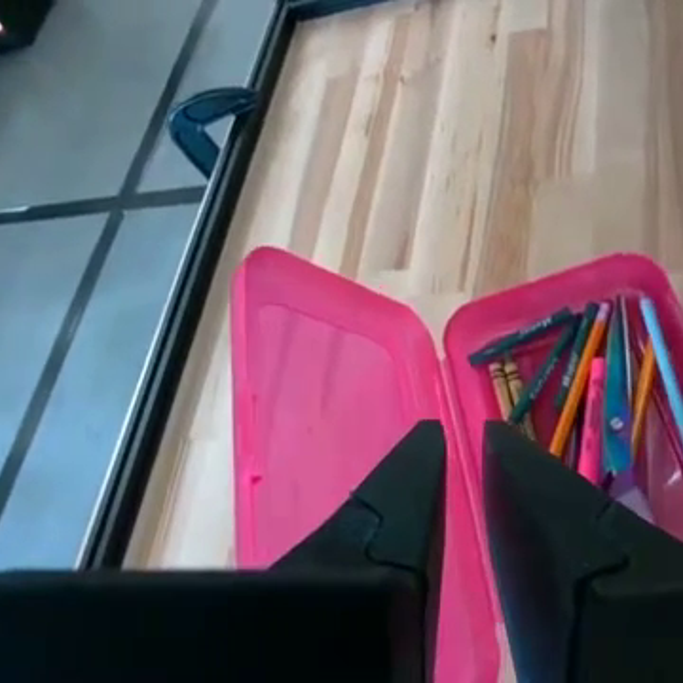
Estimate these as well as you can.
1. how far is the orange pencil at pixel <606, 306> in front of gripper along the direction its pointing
The axial distance from the jaws to the orange pencil at pixel <606, 306> is 28.7 cm.
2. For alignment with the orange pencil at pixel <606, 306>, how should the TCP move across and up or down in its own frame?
Aligning the claw with the orange pencil at pixel <606, 306> in gripper coordinates takes 11.3 cm to the right and 5.5 cm down.
